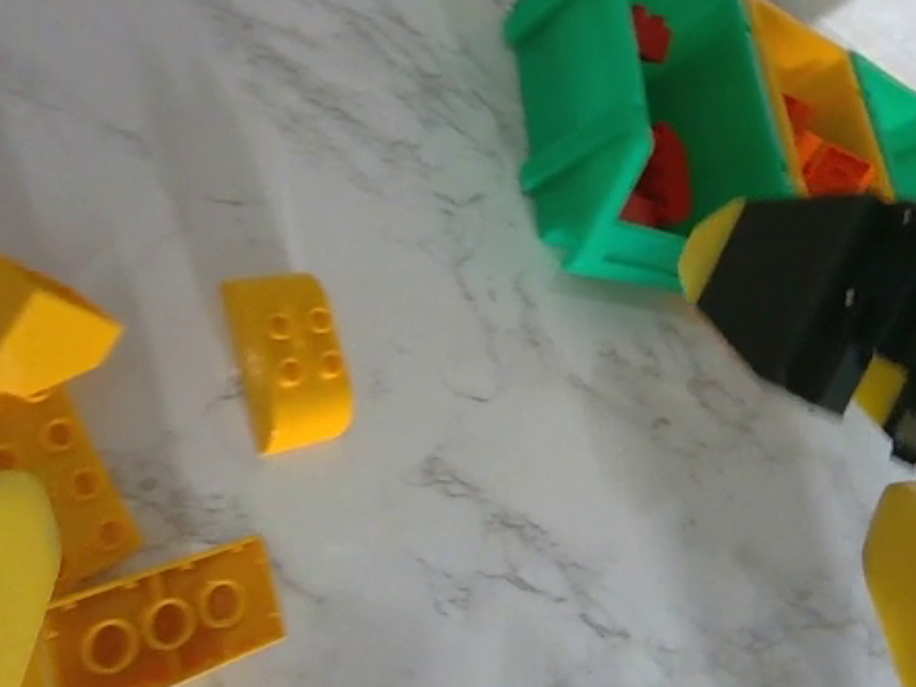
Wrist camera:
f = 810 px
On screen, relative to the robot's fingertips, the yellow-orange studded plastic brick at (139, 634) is lower.
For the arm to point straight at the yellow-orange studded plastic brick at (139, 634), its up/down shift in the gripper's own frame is 12.3 centimetres down.
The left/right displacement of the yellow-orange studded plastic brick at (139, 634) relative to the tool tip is 8.8 centimetres to the left.
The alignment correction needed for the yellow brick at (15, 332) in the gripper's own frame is 11.8 centimetres to the left and 4.6 centimetres down.
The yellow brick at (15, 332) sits 16.5 centimetres from the gripper's fingertips.
